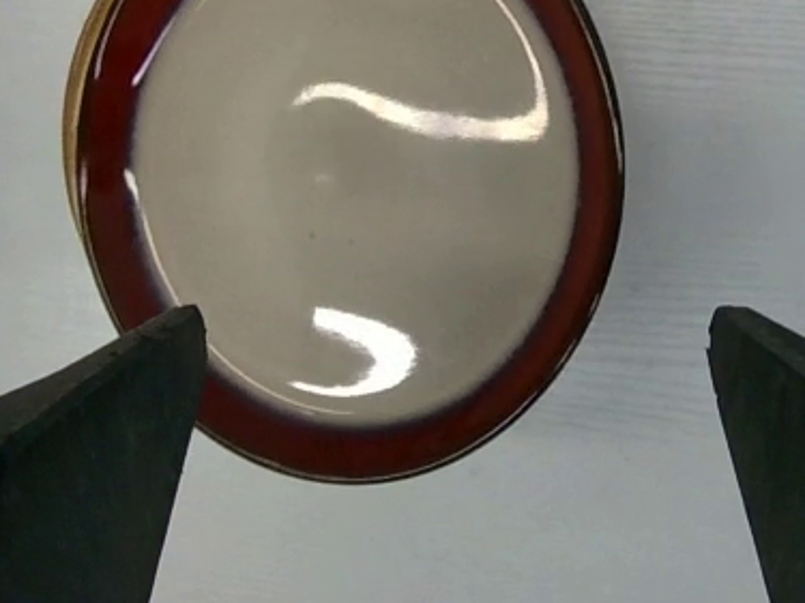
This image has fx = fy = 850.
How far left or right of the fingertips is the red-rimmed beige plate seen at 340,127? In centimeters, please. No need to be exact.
4 centimeters to the left, roughly.
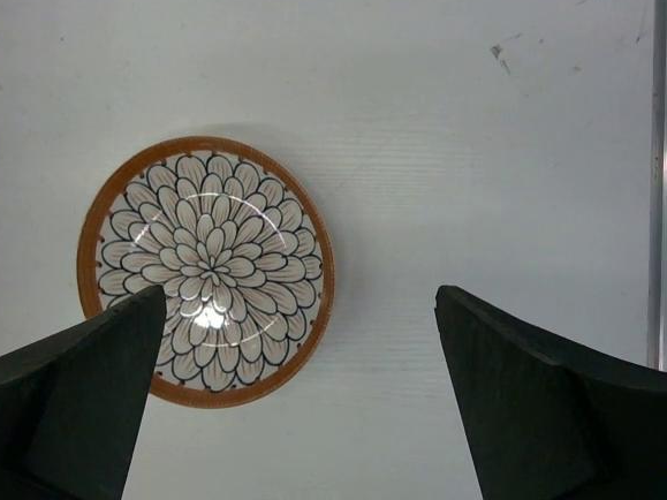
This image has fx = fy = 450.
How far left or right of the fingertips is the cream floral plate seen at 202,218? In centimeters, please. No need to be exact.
8 centimeters to the left, roughly.
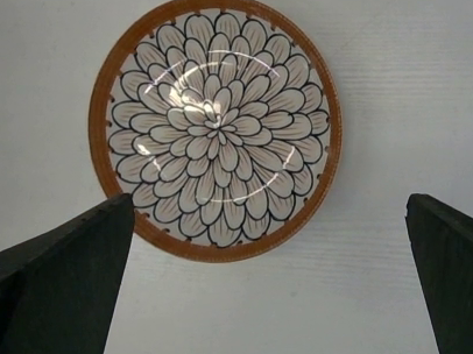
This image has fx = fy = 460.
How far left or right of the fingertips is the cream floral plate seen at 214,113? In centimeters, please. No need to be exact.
4 centimeters to the left, roughly.
